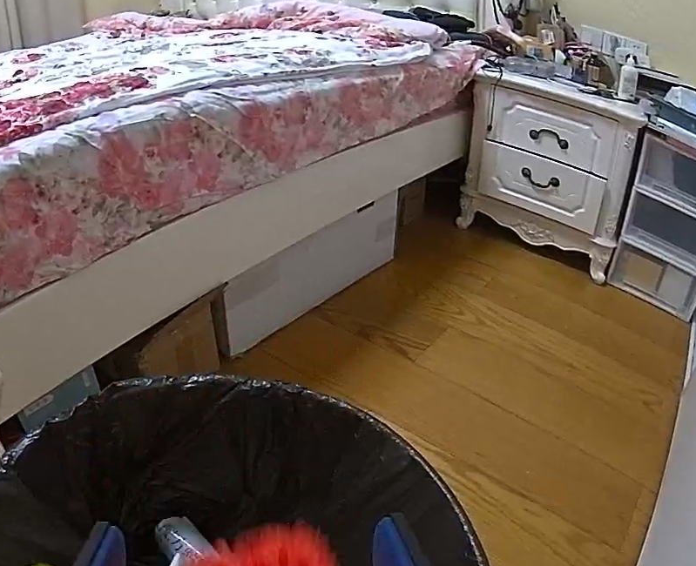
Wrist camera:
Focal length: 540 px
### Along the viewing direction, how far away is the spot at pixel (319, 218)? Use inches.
46.6

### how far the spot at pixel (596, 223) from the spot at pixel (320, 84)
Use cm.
97.7

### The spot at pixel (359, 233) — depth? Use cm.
140.7

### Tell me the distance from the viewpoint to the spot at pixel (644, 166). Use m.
1.429

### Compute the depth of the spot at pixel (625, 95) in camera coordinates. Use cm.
149.2

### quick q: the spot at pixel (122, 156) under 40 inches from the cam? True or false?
true

